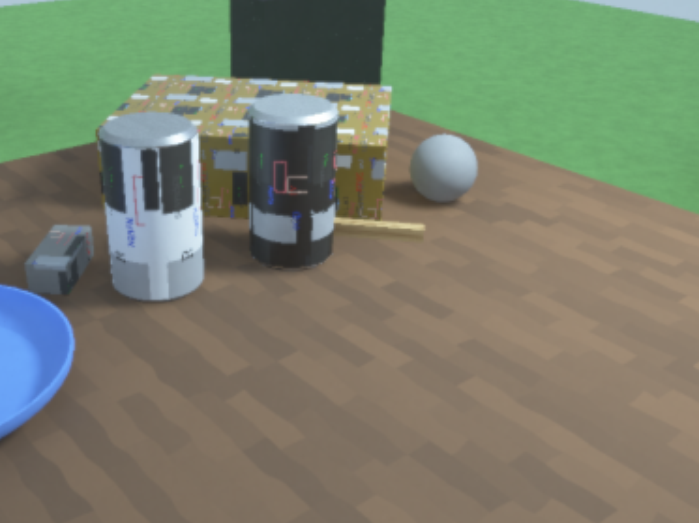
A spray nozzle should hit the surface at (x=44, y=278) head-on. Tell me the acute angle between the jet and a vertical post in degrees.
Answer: 90
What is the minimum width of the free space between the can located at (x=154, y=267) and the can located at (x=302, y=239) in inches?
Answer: 1.7
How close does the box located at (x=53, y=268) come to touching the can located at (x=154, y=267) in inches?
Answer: 1.1
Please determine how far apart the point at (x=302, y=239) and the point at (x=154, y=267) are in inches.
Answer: 4.5
